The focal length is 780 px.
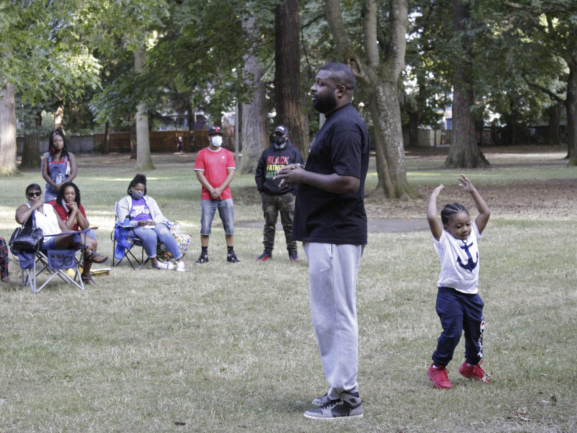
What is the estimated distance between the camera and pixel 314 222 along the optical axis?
463 centimetres

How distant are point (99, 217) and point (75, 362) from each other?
11448 millimetres

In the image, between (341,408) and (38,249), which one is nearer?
(341,408)

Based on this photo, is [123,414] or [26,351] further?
[26,351]

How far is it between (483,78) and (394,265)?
68.5ft

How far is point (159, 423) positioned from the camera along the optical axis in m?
4.72

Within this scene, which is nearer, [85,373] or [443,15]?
[85,373]

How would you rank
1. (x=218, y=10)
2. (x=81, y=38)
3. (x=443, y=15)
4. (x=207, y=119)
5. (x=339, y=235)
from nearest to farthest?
(x=339, y=235) → (x=81, y=38) → (x=218, y=10) → (x=443, y=15) → (x=207, y=119)

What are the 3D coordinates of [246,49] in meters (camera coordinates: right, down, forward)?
(-1.18, -4.68, 21.77)

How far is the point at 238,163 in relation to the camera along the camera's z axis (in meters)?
38.0

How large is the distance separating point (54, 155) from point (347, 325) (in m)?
7.58

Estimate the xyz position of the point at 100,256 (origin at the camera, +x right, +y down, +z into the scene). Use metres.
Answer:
(-2.29, 0.49, 9.45)

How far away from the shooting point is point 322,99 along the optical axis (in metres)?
4.59

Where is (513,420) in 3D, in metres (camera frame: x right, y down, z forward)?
(1.36, 1.24, 4.74)

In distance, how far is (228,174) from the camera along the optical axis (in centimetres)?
1123

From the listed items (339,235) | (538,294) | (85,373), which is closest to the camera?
(339,235)

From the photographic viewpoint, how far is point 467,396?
520cm

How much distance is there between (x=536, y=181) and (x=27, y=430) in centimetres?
2322

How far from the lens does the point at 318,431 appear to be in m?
4.55

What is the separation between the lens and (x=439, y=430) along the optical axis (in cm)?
459

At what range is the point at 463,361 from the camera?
6003mm

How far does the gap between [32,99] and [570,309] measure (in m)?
7.91

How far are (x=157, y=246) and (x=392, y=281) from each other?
3461 millimetres
